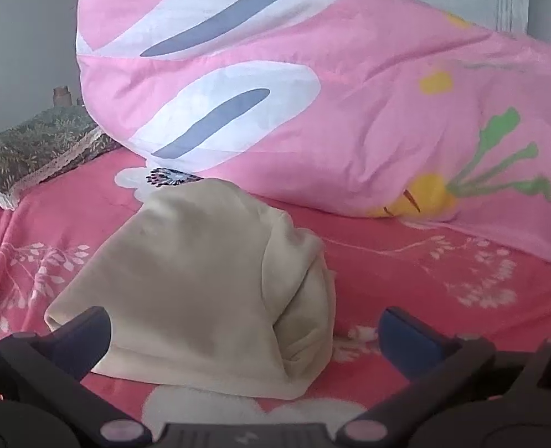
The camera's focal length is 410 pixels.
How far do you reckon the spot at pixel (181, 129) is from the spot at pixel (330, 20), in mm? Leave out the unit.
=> 297
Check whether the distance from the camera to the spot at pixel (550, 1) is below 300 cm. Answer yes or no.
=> Yes
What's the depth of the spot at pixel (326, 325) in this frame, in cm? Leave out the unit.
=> 32.0
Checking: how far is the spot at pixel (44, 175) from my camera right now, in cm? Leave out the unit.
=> 70.8
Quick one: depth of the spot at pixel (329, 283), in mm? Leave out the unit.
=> 377
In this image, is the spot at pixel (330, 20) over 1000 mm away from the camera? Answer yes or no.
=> No
